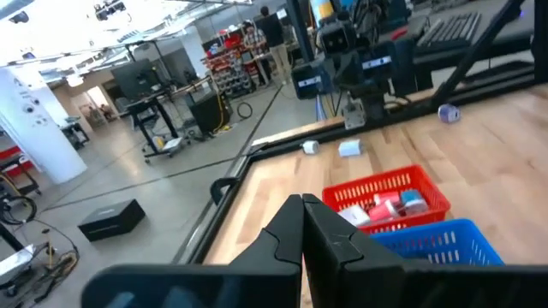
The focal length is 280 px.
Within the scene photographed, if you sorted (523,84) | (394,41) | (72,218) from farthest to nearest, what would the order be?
(72,218) > (394,41) > (523,84)

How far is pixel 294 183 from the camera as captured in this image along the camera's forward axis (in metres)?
0.619

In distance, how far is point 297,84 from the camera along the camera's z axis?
53.8 cm

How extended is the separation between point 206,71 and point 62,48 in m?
2.411

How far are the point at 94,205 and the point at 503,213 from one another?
163.53 inches

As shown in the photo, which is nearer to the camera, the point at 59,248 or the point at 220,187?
the point at 220,187

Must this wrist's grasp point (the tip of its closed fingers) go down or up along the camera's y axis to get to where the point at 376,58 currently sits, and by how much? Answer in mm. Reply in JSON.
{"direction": "up", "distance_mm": 190}

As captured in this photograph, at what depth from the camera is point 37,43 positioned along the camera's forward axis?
4519mm

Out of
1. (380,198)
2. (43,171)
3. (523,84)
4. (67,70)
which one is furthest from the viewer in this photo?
(67,70)

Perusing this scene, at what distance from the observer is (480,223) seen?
14.02 inches

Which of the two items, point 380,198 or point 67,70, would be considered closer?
point 380,198

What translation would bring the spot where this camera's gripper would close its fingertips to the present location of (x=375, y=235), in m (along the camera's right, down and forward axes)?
(0.108, 0.076, 0.221)

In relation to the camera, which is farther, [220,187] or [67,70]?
[67,70]

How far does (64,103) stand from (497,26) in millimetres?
6322

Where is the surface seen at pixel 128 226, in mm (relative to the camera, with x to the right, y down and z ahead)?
(-1400, 662, 2611)

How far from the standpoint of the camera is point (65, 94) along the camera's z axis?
198.76 inches

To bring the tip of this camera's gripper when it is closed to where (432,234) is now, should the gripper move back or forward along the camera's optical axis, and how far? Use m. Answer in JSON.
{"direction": "forward", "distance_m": 0.203}

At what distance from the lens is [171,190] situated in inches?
120.69

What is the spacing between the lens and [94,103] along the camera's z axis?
204.94 inches

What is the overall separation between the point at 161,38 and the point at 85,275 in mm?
4210

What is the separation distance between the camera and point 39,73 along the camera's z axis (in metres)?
4.810

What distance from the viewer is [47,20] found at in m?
4.499

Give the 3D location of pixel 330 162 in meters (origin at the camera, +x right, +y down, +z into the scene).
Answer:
(0.126, 0.015, 0.643)

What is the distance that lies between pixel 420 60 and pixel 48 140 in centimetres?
547.8

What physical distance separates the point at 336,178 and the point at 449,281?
555 millimetres

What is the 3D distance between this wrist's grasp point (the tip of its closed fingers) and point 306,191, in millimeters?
474

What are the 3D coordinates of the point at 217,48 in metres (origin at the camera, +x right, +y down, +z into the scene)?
(-1.076, -1.961, 5.002)
